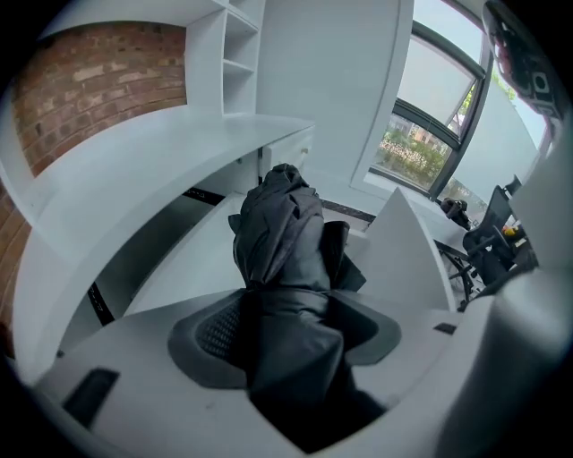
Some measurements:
The distance separating point (x=219, y=276) and the black folded umbrella at (x=281, y=232) is roughly 203 mm.
In camera coordinates, the black folded umbrella at (x=281, y=232) has a depth of 94 mm.
From the viewpoint, point (x=408, y=191) is farther than point (x=219, y=276) by approximately 865 mm.
Along the camera's viewing axis, point (x=192, y=251) is 205 mm out.
The straight-line distance between point (x=389, y=144) and point (x=200, y=282) is 1724 mm.
The camera sees point (x=389, y=144) at a depth of 1044 mm.
